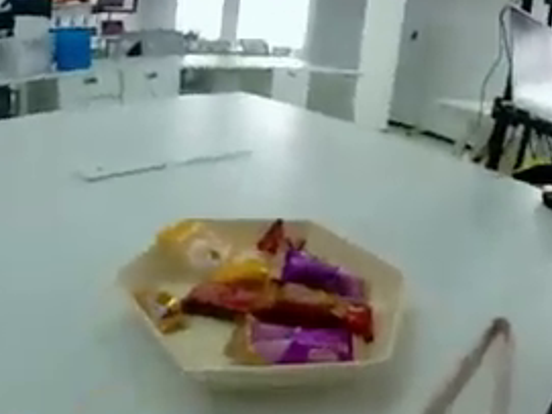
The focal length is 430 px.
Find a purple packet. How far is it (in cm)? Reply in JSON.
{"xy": [302, 270], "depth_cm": 31.8}
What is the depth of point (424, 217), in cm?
54.1
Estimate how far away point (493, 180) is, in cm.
77.5
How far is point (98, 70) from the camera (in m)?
2.143
